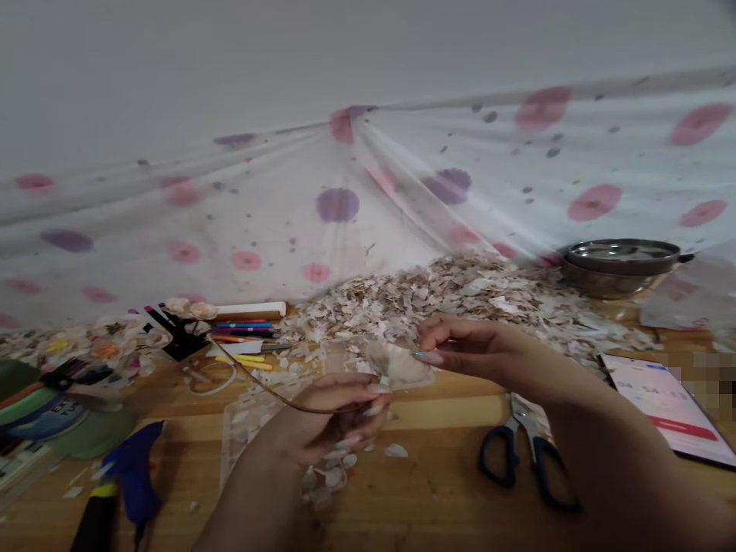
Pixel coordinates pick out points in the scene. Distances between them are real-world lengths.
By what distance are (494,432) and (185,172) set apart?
2.424 ft

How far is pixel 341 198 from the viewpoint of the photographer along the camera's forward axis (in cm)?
49.4

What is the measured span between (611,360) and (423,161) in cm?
53.9

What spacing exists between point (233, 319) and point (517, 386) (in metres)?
0.62

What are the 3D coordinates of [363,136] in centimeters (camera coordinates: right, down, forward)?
(-1.1, -32.0, 42.2)

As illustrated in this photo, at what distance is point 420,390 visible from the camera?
1.317 feet

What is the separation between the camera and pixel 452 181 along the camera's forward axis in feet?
1.62

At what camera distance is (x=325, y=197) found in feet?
1.60

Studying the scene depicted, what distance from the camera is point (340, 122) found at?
404 mm

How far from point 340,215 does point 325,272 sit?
0.625ft

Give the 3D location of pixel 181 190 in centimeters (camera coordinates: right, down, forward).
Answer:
(-37.3, -22.7, 43.6)

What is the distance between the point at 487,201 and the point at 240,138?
50.5 cm

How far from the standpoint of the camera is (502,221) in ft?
1.88

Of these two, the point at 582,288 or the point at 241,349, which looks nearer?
the point at 241,349

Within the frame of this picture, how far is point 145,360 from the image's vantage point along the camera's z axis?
369 millimetres

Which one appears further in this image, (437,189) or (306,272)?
(306,272)

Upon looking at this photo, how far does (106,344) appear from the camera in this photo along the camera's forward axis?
1.074ft

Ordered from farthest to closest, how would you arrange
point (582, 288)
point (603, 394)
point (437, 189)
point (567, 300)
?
point (582, 288)
point (567, 300)
point (437, 189)
point (603, 394)

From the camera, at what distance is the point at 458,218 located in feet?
1.72

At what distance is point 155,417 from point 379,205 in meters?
0.68

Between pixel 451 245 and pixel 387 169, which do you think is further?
pixel 451 245

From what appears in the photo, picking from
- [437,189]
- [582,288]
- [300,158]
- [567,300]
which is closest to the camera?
[300,158]

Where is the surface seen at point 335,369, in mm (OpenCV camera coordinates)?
(-63, 233, 446)
